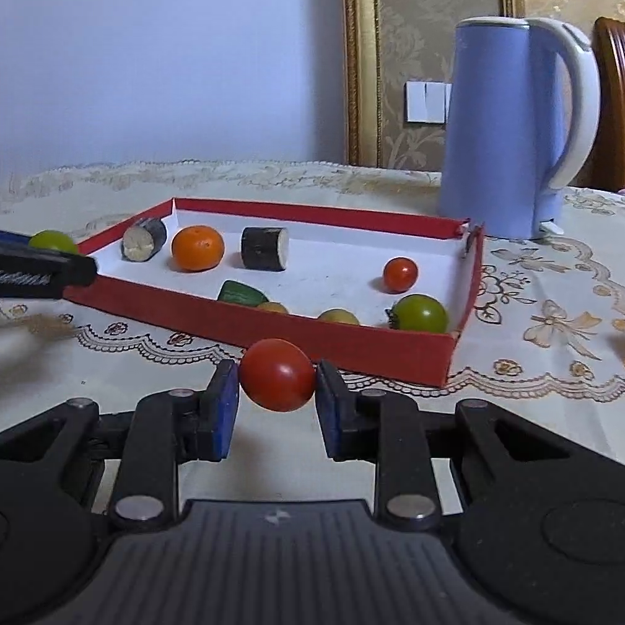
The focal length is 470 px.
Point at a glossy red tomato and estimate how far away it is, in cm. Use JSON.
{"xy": [277, 375], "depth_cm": 13.1}
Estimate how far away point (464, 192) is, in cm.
46.5
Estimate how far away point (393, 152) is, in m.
0.99
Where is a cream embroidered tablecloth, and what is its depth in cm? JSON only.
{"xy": [559, 343], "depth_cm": 26.6}
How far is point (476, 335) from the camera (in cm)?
28.6
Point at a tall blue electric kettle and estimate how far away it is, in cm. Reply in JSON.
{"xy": [517, 126], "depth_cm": 40.5}
